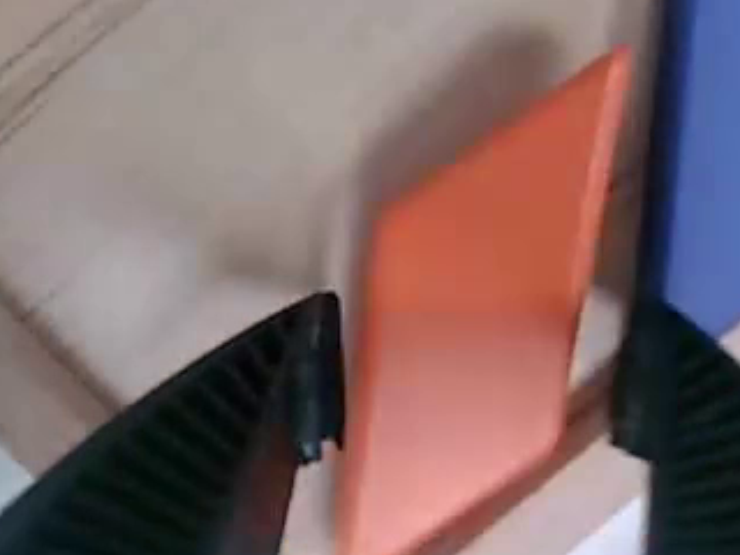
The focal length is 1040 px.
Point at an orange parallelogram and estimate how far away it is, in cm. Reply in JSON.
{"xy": [482, 255], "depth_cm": 12.4}
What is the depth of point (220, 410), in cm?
10.4
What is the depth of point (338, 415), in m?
0.124
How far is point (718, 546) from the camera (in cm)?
8.6
